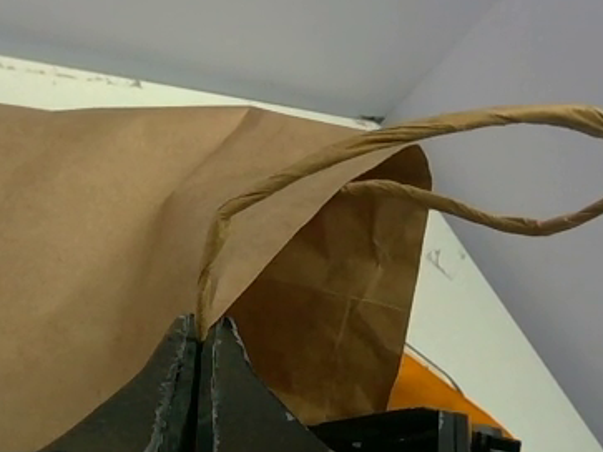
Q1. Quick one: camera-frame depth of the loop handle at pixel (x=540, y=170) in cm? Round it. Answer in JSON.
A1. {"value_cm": 90}

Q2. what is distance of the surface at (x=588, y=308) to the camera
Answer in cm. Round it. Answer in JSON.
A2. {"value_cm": 86}

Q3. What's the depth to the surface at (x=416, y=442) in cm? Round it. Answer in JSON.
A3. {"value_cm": 24}

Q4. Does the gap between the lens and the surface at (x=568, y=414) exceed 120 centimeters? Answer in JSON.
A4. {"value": false}

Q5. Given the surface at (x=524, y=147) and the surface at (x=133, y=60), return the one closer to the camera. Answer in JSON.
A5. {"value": "surface at (x=133, y=60)"}

